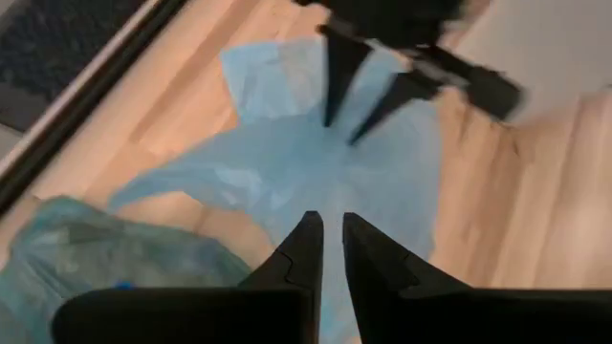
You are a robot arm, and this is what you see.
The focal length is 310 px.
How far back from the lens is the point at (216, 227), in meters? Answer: 0.358 meters
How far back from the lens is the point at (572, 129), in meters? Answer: 0.469 meters
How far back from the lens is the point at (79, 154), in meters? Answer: 0.358 meters
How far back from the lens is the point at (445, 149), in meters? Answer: 0.429 meters
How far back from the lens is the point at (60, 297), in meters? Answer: 0.246 meters
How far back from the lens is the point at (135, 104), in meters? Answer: 0.383 meters
